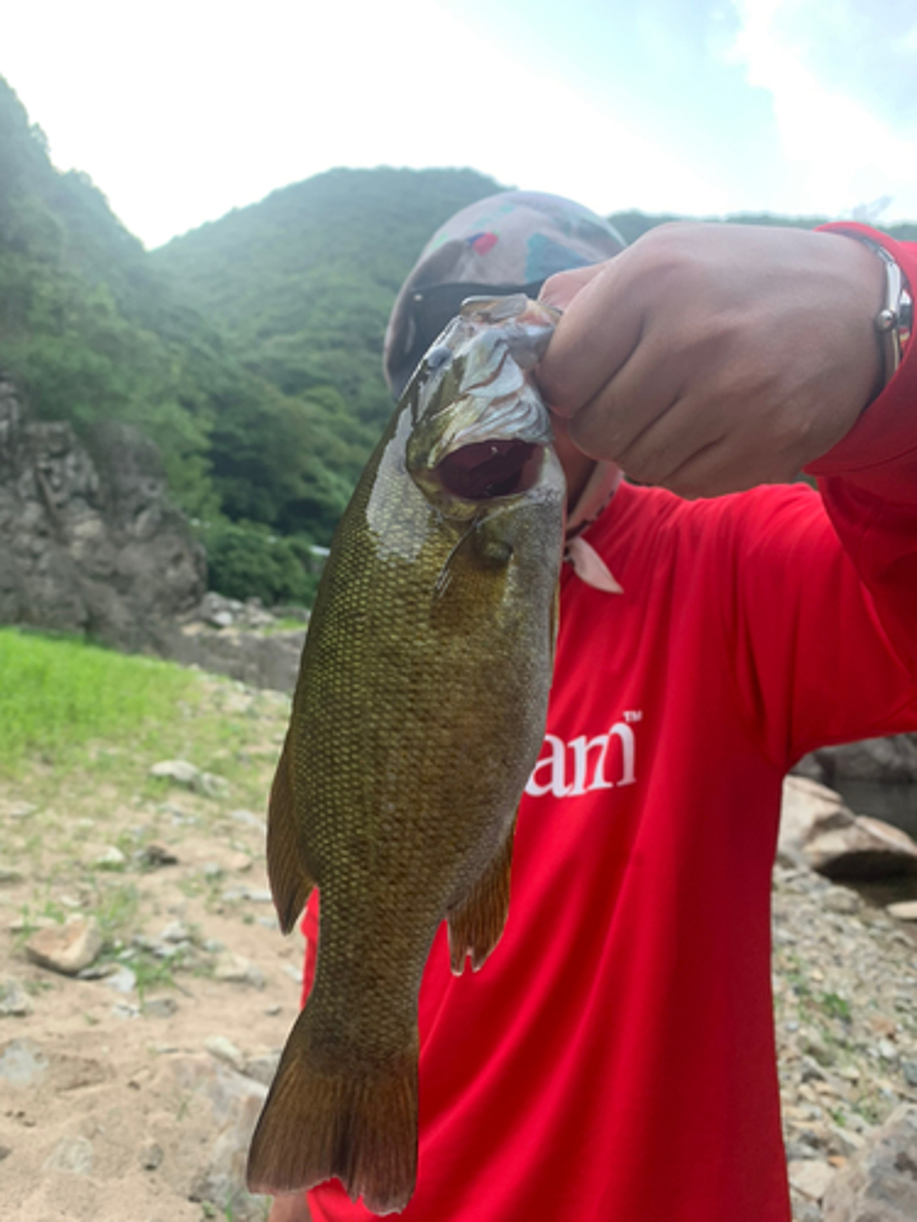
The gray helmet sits 776 millimetres from the camera.
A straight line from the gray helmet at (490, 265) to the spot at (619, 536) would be 283 millimetres long.
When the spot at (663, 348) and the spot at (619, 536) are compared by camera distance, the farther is the spot at (619, 536).
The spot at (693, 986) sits 516 millimetres from the camera.
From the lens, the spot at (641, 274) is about 380 millimetres away.
